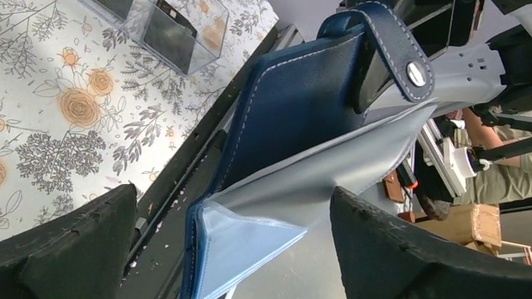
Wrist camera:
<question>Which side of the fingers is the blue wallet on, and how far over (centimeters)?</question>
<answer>right by 2.4 centimetres</answer>
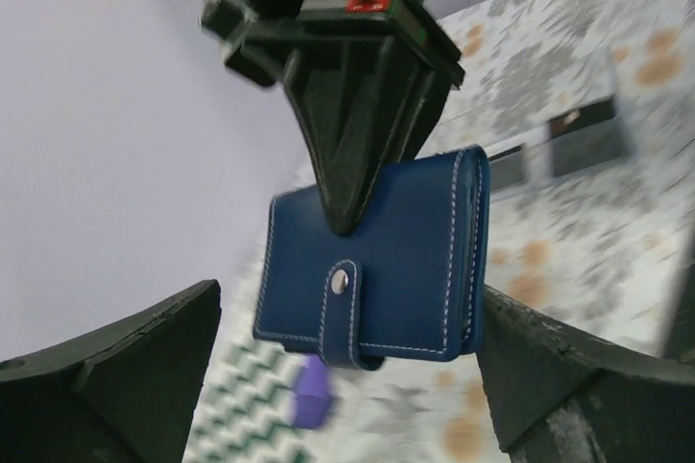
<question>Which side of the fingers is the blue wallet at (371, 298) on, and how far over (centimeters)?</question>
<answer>right by 1.1 centimetres</answer>
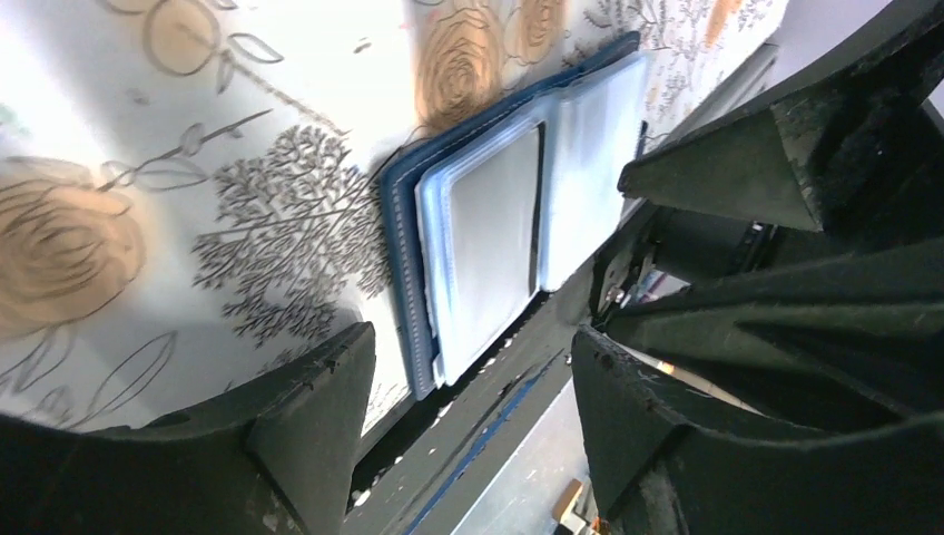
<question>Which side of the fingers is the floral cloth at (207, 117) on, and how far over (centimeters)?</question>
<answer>left by 4.8 centimetres</answer>
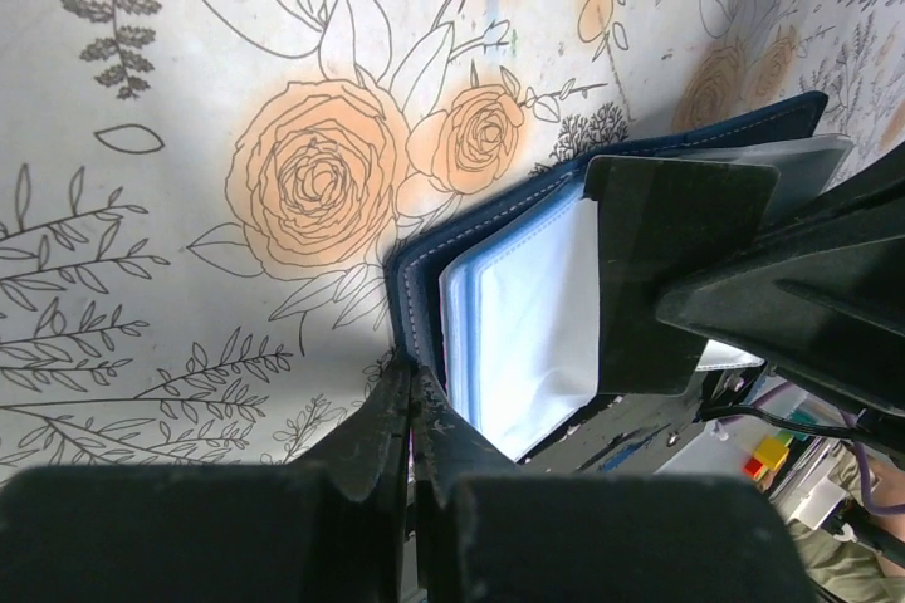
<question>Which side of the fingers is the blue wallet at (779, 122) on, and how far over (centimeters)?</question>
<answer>right by 13.6 centimetres</answer>
